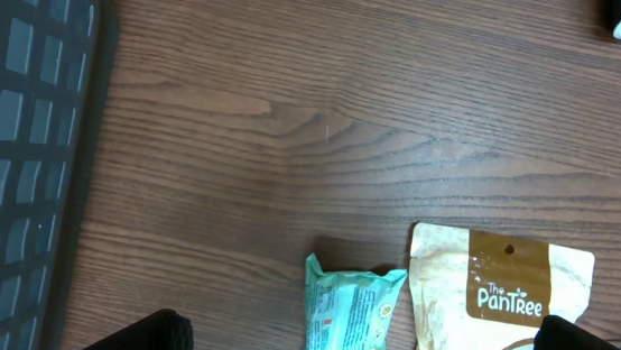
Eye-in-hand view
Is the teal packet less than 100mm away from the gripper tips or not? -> No
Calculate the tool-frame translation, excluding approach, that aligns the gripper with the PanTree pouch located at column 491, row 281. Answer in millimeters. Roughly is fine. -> Right by 100mm; down by 101mm
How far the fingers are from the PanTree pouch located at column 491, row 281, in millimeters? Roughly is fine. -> 207mm
